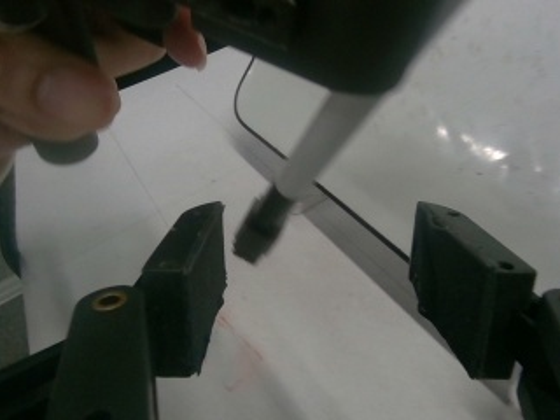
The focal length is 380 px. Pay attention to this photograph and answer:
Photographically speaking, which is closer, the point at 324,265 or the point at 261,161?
the point at 324,265

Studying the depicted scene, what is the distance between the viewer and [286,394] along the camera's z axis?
0.615 ft

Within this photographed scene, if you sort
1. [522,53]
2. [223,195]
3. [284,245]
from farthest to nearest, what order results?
1. [223,195]
2. [284,245]
3. [522,53]

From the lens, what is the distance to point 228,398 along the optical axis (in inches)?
7.54

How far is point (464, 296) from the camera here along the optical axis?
0.255ft

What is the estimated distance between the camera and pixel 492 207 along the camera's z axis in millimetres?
168

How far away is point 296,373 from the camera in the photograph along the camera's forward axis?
0.194m

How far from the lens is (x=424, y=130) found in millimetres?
199

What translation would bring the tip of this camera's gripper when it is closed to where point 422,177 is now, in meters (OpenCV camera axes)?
(0.063, -0.023, 0.082)

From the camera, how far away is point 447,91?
0.195 m

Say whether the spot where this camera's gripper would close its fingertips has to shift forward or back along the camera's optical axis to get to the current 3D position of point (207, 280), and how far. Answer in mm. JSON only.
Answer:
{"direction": "back", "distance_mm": 28}

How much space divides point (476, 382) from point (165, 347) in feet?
0.527

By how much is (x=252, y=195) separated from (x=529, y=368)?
0.790 ft

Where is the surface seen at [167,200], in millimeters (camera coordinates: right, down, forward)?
(-92, -8, 311)

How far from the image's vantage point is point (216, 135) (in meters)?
0.367

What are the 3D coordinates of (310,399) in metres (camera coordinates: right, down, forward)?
(0.015, 0.092, 0.184)

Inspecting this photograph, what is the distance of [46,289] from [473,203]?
27.6 cm

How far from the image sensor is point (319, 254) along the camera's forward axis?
0.244 m

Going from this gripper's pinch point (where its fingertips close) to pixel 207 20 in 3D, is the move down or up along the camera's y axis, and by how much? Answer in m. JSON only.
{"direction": "up", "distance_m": 0.041}

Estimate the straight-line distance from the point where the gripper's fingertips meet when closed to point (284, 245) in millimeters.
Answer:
143

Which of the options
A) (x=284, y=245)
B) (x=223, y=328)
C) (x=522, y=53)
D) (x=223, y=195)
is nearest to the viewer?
(x=522, y=53)

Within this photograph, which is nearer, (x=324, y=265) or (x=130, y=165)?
(x=324, y=265)

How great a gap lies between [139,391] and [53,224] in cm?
31.5

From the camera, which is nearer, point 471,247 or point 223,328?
point 471,247

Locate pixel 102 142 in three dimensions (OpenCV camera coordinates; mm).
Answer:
(-185, -70, 398)

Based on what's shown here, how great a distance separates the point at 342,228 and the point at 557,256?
12.6 cm
